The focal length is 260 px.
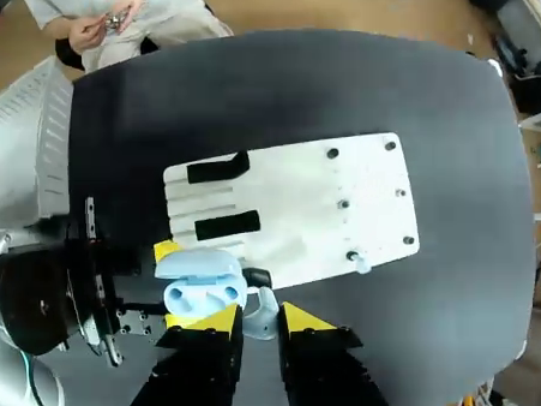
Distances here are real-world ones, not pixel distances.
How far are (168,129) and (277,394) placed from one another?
37.5 cm

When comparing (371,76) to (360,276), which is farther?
(371,76)

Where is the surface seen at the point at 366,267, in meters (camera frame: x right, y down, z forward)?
(0.104, 0.069, 0.256)

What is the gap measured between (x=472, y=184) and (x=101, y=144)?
549 millimetres

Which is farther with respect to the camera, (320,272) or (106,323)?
(320,272)

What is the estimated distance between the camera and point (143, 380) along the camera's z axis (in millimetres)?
261

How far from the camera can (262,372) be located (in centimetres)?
27.0

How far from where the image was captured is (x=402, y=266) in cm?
28.9

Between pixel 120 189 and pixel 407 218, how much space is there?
14.40 inches

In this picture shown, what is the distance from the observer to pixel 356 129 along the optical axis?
30.2 centimetres

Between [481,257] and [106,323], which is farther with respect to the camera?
[481,257]

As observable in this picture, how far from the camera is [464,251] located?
0.296 metres

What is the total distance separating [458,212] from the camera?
0.985ft

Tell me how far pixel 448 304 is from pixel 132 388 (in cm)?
48.6

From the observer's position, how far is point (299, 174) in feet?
0.942

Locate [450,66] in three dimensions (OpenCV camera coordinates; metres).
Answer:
(0.324, -0.252, 0.325)

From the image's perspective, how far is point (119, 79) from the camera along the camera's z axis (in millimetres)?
297
